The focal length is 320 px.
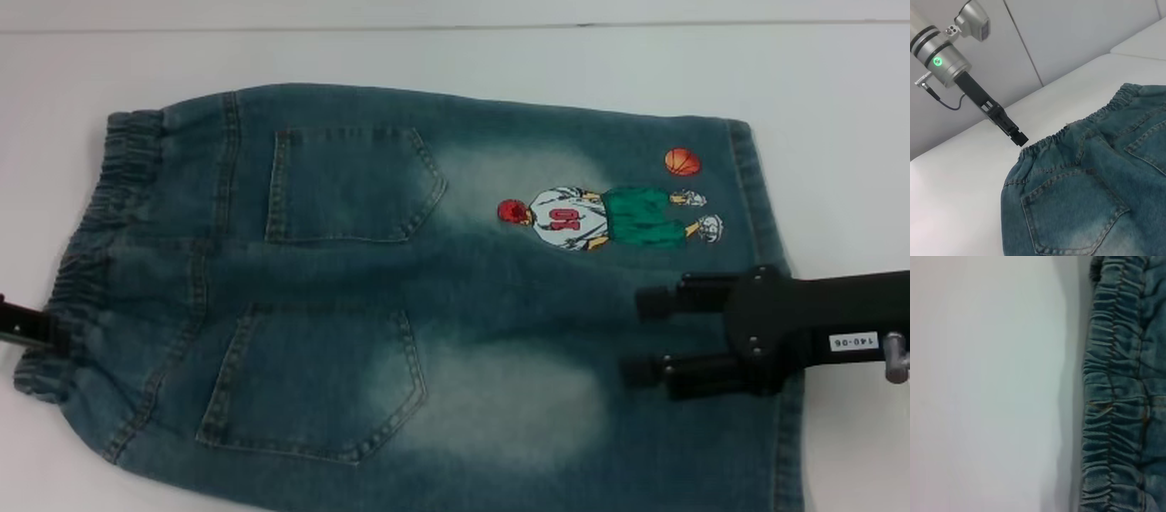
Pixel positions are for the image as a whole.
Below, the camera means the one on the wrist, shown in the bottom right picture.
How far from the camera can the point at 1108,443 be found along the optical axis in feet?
0.72

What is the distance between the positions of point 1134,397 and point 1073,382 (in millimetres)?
44

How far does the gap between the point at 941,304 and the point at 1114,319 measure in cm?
12.3

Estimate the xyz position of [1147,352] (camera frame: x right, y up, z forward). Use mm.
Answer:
(84, 24, 248)

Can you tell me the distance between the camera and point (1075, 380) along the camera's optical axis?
23.3 cm

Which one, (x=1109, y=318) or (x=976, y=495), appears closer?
(x=976, y=495)

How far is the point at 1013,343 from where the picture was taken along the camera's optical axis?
22.4 centimetres

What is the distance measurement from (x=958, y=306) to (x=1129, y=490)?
0.542ft

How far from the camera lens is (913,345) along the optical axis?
20.1cm

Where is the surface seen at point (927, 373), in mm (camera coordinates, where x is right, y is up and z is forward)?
(-67, 7, 200)

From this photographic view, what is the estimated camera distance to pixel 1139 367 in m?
0.24

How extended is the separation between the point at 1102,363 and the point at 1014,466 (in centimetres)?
9.6

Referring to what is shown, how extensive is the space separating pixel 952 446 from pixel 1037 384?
0.07 meters

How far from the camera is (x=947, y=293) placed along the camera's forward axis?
0.22 meters

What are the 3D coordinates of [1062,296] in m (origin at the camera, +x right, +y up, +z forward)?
(0.018, 0.067, 0.248)

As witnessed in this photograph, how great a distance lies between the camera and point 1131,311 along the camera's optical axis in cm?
24.9

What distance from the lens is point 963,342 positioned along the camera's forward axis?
0.21 m

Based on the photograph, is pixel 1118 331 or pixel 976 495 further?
pixel 1118 331

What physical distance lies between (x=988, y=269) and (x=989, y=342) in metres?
0.06

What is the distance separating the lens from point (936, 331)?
0.21 m

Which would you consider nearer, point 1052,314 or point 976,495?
point 976,495
